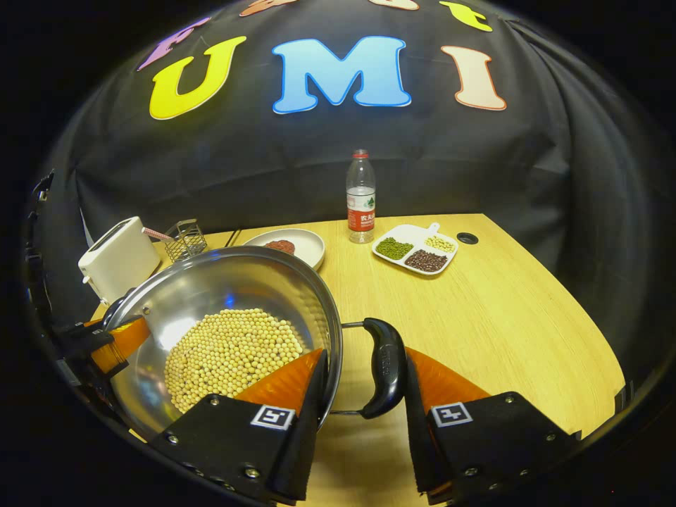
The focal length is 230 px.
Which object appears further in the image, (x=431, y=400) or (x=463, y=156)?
(x=463, y=156)

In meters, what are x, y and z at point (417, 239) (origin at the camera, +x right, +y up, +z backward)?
(0.173, 0.035, -0.472)

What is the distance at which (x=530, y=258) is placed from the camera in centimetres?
38.1

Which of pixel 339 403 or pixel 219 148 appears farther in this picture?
pixel 219 148

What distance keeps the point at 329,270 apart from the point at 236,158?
0.42 meters

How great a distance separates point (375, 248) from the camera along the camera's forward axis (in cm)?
46.1

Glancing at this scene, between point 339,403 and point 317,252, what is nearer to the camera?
point 339,403

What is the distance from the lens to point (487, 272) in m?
0.37

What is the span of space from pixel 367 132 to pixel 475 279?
461 mm

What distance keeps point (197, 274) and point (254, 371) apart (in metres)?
0.16

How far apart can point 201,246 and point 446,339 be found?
57.6 cm

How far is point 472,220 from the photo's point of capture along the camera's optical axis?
56.5 centimetres

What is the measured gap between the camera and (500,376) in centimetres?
19.1

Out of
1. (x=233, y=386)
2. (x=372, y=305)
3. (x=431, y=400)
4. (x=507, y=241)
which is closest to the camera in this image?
(x=431, y=400)

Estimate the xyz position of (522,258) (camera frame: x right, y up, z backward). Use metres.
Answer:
(0.415, -0.011, -0.387)

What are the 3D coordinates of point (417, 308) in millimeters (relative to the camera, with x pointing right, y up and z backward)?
(124, -97, -328)

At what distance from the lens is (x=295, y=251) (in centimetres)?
49.6

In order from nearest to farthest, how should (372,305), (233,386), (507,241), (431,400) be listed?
(431,400) → (233,386) → (372,305) → (507,241)

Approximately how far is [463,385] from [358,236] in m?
0.44

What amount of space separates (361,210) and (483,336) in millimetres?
352

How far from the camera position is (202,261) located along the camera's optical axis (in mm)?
249

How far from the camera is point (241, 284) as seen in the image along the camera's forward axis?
252mm

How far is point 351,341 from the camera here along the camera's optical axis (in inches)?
11.45
